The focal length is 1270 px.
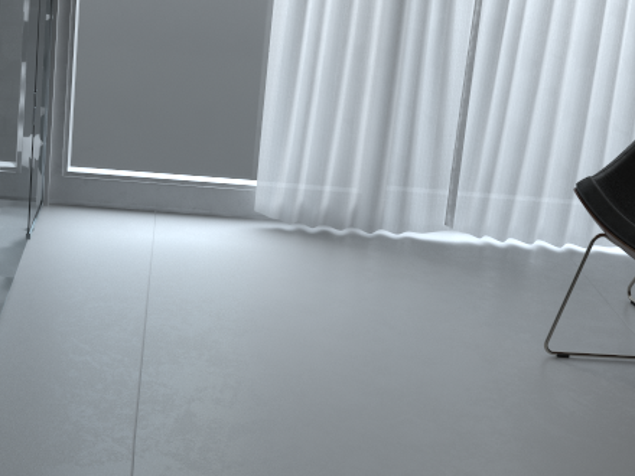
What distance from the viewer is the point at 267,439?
8.74ft

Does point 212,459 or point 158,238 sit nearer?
point 212,459

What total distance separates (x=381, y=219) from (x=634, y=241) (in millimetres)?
1187

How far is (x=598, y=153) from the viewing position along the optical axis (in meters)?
4.02

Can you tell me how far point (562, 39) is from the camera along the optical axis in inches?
154

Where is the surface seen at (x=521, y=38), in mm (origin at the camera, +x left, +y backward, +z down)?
(-621, -3931, -612)

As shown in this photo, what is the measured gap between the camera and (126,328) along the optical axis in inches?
123

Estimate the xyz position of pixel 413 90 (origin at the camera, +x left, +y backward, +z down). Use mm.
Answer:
(-290, -3899, -451)

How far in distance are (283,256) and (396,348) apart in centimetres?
67

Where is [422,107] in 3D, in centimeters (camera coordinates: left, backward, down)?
(-32, -396, -40)

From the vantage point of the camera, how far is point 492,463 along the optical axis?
106 inches

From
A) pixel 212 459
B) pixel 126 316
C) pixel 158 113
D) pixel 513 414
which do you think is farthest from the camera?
pixel 158 113

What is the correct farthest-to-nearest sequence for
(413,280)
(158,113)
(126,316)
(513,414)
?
(158,113), (413,280), (126,316), (513,414)

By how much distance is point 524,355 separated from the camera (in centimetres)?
325

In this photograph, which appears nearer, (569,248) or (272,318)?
(272,318)

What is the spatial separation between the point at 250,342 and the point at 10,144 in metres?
0.76

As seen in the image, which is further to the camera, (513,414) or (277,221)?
(277,221)

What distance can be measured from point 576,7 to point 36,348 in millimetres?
1974

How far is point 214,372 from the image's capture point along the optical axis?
2.94 meters

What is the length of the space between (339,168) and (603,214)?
1108 mm

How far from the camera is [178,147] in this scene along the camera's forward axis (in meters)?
4.03

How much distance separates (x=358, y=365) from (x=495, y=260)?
1.00m

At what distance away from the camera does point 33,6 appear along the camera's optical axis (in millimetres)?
3302
